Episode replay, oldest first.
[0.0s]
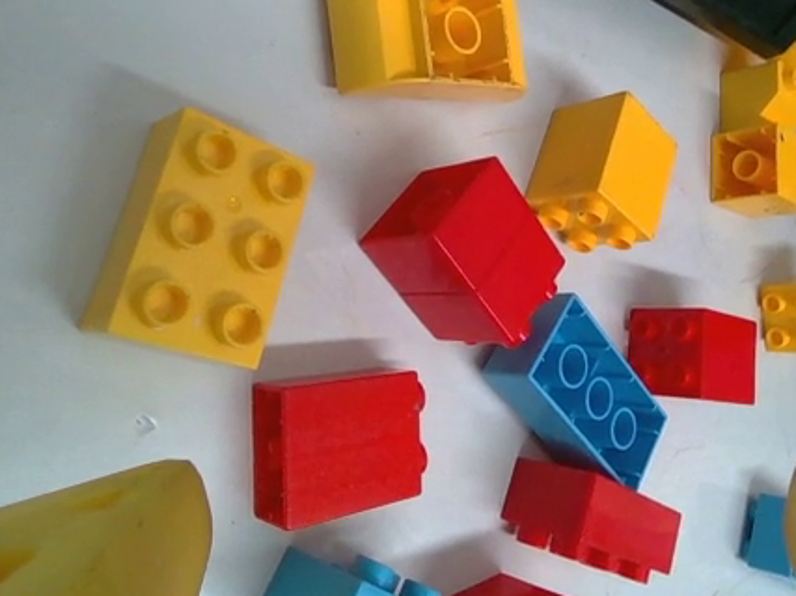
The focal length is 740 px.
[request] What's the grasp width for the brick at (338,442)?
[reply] 4.2 centimeters
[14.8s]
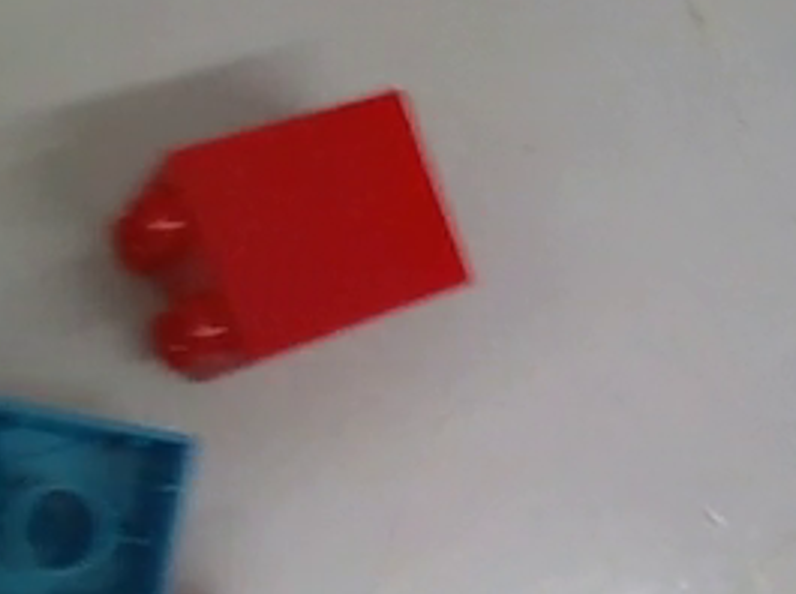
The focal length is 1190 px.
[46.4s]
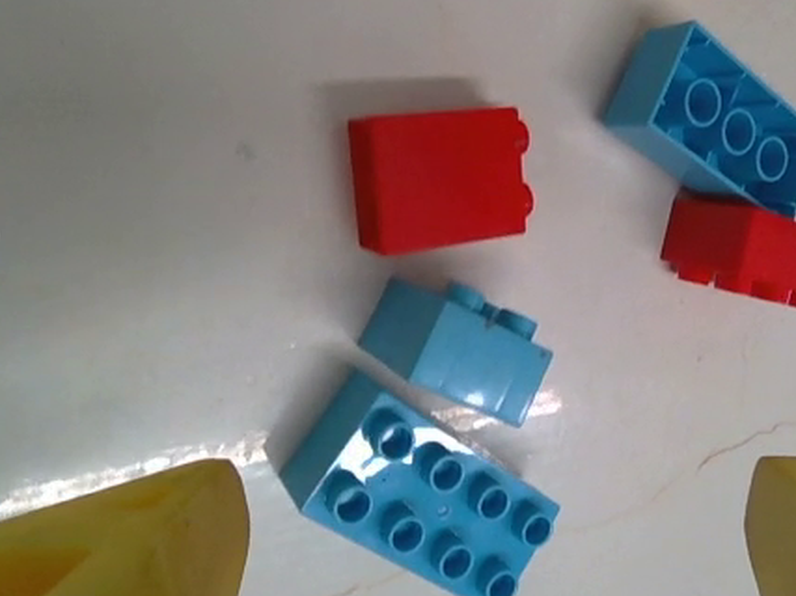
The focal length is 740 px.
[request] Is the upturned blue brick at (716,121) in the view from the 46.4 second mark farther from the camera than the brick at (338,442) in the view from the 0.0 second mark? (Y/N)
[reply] Y
